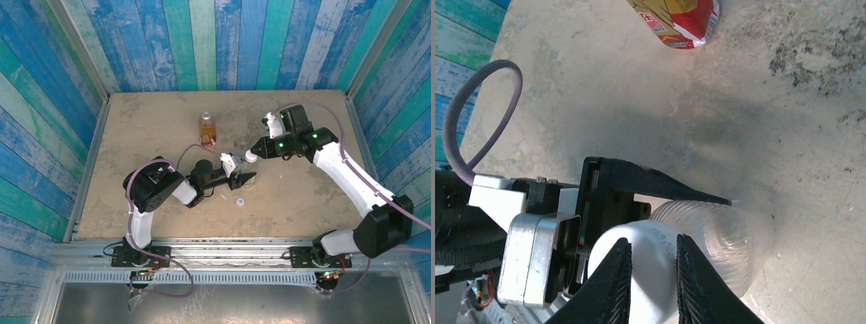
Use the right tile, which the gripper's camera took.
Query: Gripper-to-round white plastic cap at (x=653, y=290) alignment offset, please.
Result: Left: 0 mm / down: 9 mm.
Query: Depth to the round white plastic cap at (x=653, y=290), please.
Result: Approx. 91 mm.
